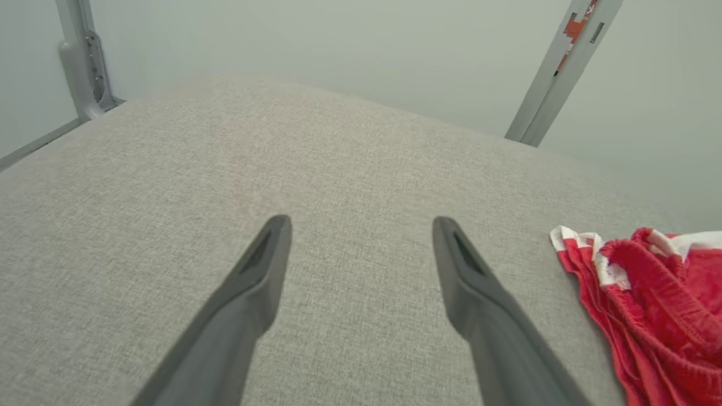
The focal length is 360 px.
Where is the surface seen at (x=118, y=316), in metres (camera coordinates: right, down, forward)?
(-0.126, 0.059, 0.178)

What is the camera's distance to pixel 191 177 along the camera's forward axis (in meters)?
0.268

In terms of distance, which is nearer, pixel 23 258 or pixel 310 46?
pixel 23 258

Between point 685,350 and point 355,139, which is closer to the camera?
point 685,350

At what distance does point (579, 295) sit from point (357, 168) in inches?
7.65

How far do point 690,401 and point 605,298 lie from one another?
0.225 ft

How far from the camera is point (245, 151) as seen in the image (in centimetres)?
30.6

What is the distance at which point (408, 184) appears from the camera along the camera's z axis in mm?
309

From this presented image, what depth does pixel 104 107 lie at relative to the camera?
880 mm

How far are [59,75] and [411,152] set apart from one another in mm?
789

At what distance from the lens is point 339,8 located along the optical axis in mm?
680

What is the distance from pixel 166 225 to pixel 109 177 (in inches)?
2.91

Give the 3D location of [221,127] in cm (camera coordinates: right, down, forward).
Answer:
(-13.2, -7.2, 33.2)

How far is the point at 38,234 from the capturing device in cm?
20.6

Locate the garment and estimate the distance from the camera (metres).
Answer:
(686,336), 0.188 metres

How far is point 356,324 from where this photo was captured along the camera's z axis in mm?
199

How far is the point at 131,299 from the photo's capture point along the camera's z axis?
18.6 cm

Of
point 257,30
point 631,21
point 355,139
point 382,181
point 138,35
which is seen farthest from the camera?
point 138,35
